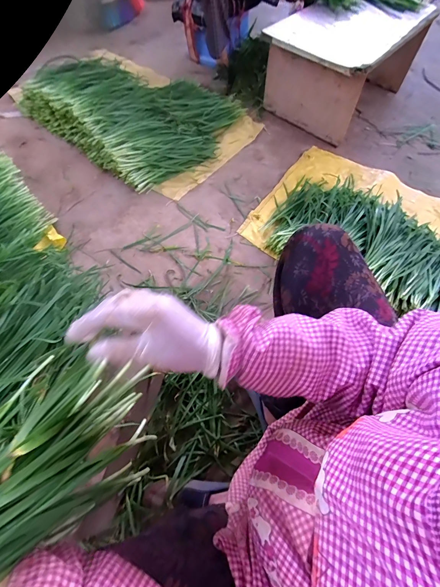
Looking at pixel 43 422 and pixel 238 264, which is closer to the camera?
pixel 43 422

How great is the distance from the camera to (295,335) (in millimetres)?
302

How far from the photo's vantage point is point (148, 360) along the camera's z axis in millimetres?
261

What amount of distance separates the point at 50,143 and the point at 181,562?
128.8cm

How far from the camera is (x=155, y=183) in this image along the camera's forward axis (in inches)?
38.81

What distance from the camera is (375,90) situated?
54.13 inches

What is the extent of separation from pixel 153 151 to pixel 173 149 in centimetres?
7.1

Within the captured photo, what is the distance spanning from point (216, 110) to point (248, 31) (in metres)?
0.53

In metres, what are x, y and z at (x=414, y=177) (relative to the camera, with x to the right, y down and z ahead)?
(0.768, -0.458, 1.136)

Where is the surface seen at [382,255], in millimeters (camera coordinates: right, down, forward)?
(435, -101, 767)

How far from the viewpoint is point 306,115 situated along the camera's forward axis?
3.670ft

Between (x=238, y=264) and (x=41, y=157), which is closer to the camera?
(x=238, y=264)

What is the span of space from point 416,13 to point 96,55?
1.27 metres

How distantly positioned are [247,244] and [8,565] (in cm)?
82.9

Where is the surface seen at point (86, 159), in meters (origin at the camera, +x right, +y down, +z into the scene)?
(-0.477, -0.478, 1.027)

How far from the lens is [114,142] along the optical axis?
91.9 cm

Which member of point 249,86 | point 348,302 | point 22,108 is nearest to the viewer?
point 348,302

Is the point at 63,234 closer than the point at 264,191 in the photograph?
Yes

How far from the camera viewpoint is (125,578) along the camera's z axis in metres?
0.25

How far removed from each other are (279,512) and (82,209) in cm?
96.0

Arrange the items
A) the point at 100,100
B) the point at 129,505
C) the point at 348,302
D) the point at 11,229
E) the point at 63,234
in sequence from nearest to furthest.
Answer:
1. the point at 348,302
2. the point at 129,505
3. the point at 11,229
4. the point at 63,234
5. the point at 100,100

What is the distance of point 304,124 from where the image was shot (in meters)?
1.16

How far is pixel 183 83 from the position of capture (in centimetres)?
119.5
